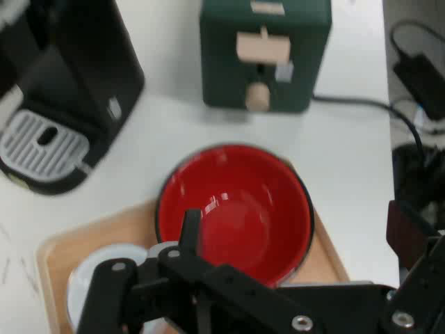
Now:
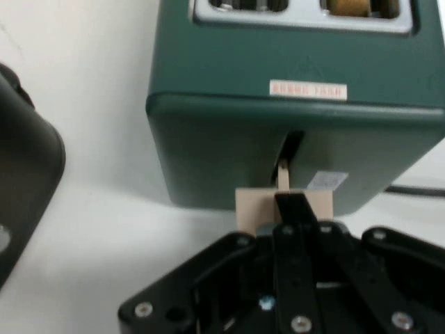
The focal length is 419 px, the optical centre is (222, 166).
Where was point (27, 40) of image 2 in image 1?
hidden
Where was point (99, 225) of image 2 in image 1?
[165, 117]
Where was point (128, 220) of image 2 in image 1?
[181, 116]
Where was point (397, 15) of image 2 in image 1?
out of view
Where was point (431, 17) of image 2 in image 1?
out of view
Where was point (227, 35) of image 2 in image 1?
out of view
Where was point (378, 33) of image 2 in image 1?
out of view
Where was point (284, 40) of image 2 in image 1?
out of view
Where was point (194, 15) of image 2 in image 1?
out of view
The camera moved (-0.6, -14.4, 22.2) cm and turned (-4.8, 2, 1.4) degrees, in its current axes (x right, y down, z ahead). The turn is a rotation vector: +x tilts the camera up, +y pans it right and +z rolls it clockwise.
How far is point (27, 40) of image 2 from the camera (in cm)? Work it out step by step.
Same point in image 1: hidden, so can't triangulate
Depth ≈ 35.8 cm
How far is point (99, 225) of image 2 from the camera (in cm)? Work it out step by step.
Same point in image 1: (165, 117)
Lens distortion: small
Without the rotation = (165, 117) rotated by (4.8, -2, -1.4) degrees = (148, 82)
Disparity in y = 82 − 225 = -143 px
Pixels from centre = 82 − 166 = -84 px
Depth = (focal length × move down − pixels from centre × move ahead) / disparity = (419 × (-14.4) − (-84) × 22.2) / (-143) = (-6033.6 − (-1864.8)) / (-143) = -4168.8 / (-143) = 29.2 cm
